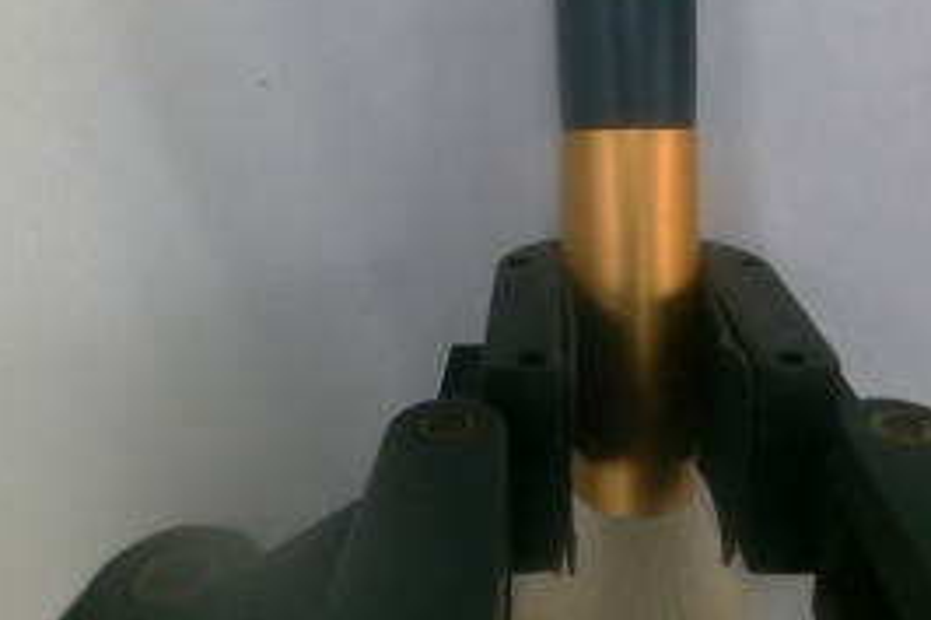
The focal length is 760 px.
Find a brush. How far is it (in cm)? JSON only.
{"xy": [638, 618], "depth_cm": 8.0}
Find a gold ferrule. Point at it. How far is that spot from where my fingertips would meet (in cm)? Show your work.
Where the fingertips would meet: at (618, 302), depth ≈ 11.2 cm
Gold ferrule: at (628, 222), depth ≈ 7.6 cm
Ahead = object depth - fingertip depth = 7.6 - 11.2 = -3.6 cm
Right of the fingertips ≈ -0.2 cm
Down from the fingertips ≈ -1.0 cm
Distance = sqrt(ahead^2 + right^2 + down^2) = sqrt((-3.6)^2 + (-0.2)^2 + (-1.0)^2) = 3.7 cm
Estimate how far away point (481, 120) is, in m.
0.104
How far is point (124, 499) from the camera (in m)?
0.118
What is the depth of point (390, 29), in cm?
10.2
